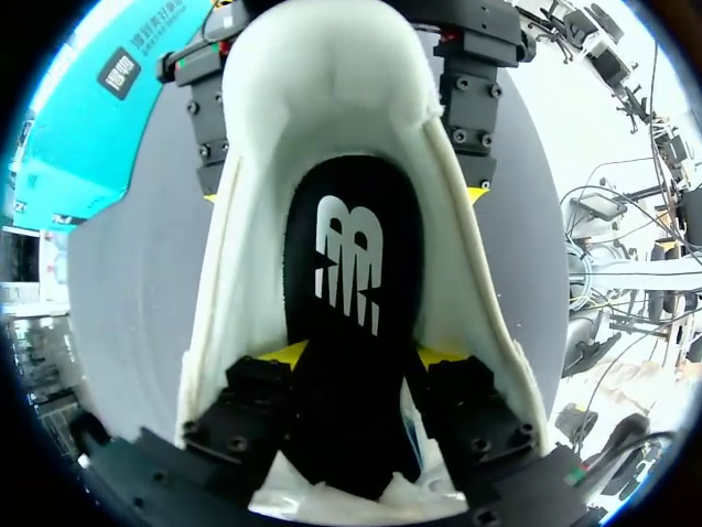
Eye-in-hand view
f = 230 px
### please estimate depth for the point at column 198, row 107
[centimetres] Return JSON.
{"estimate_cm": 6.0}

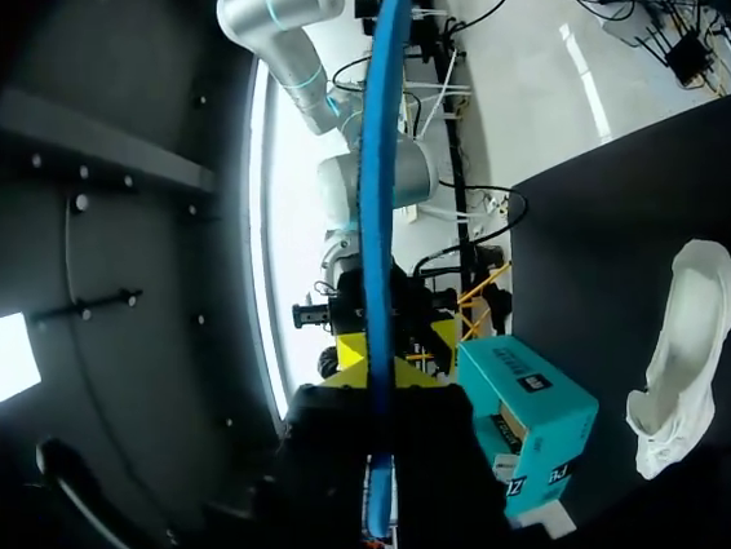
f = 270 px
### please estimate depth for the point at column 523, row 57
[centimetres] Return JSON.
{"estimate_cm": 119.0}

